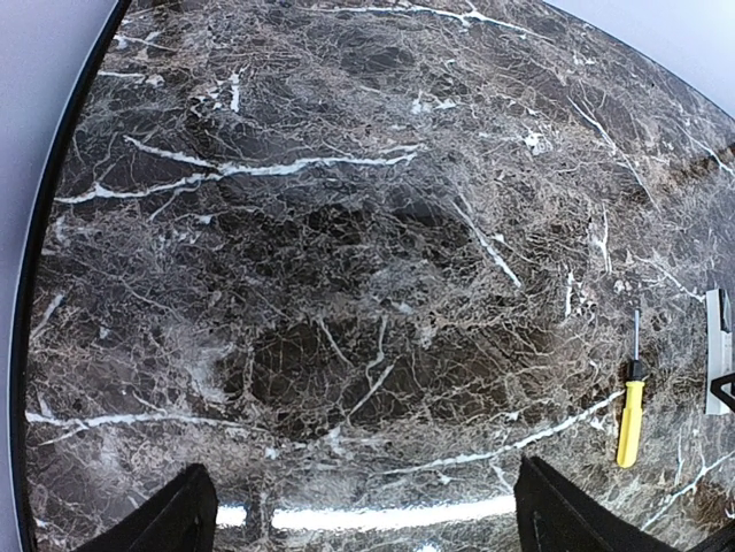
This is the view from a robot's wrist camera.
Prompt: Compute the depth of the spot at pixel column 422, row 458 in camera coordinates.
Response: 25.4 centimeters.

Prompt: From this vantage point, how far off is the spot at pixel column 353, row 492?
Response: 24.0 centimeters.

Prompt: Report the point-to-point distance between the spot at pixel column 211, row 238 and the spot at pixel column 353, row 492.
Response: 19.7 centimeters.

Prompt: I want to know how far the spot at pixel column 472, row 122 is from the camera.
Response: 31.6 centimeters.

